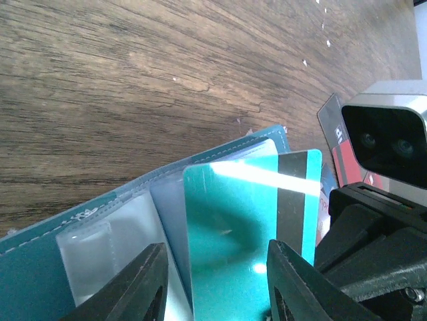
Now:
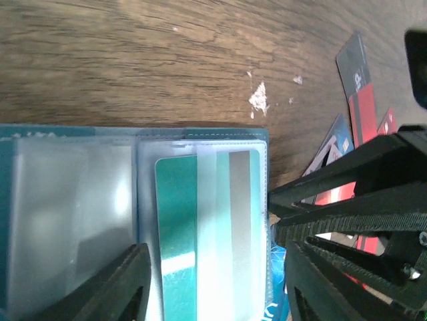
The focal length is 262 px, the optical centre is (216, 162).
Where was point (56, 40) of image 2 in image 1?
[74, 79]
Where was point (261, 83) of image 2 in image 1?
[250, 130]
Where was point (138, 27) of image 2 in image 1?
[143, 75]
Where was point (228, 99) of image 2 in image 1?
[219, 141]
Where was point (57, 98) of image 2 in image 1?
[67, 126]
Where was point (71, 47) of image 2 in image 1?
[86, 85]
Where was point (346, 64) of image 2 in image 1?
[327, 119]
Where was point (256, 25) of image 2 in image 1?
[244, 81]
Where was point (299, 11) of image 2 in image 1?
[282, 73]
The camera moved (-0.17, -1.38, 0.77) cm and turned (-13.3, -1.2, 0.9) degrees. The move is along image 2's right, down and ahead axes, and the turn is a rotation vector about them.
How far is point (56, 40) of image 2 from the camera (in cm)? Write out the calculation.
In image 1: (74, 79)
Lens distortion: small
Without the rotation = (74, 79) rotated by (13.3, 1.2, -0.9) degrees = (64, 9)
Shift in y = 9 - 40 = -31 px
Pixels from centre = 9 - 162 = -153 px
Depth = (focal length * move down - pixels from centre * move ahead) / shift = (262 * (-1.38) - (-153) * 0.77) / (-31) = (-361.56 - (-117.81)) / (-31) = -243.75 / (-31) = 7.9 cm
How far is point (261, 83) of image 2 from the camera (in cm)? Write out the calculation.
In image 1: (250, 130)
Lens distortion: small
Without the rotation = (250, 130) rotated by (13.3, 1.2, -0.9) degrees = (257, 64)
Shift in y = 64 - 83 = -19 px
Pixels from centre = 64 - 162 = -98 px
Depth = (focal length * move down - pixels from centre * move ahead) / shift = (262 * (-1.38) - (-98) * 0.77) / (-19) = (-361.56 - (-75.46)) / (-19) = -286.1 / (-19) = 15.1 cm
